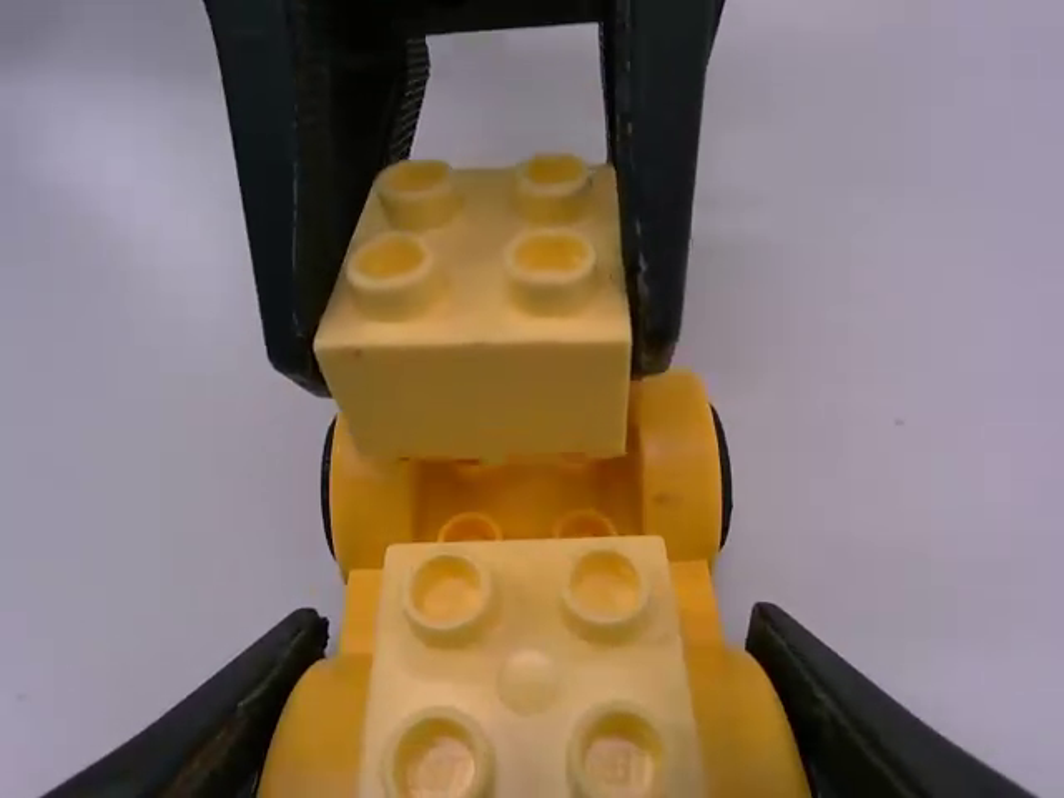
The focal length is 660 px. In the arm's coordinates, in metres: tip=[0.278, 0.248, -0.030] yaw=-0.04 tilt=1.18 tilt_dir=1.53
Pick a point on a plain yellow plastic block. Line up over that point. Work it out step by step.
Plain yellow plastic block: pixel (474, 336)
Where the gripper would land: (538, 645)
Offset right in the picture ≈ -0.007 m
Offset up in the picture ≈ 0.013 m
Picture right, in the arm's axes = (cos(yaw), sin(yaw)) = (cos(-0.04), sin(-0.04)) = (0.999, -0.040)
Picture up, in the arm's axes = (-sin(yaw), cos(yaw)) = (0.040, 0.999)
Move = offset right × picture right + offset up × picture up = -0.007 × (0.999, -0.040) + 0.013 × (0.040, 0.999) = (-0.006, 0.013) m
New position = tip + move = (0.278, 0.248) + (-0.006, 0.013) = (0.272, 0.261) m
Distance to move = √((-0.006)² + 0.013²) = 0.014 m
Lined up already (within 0.02 m)? 0.014 < 0.02, so yes
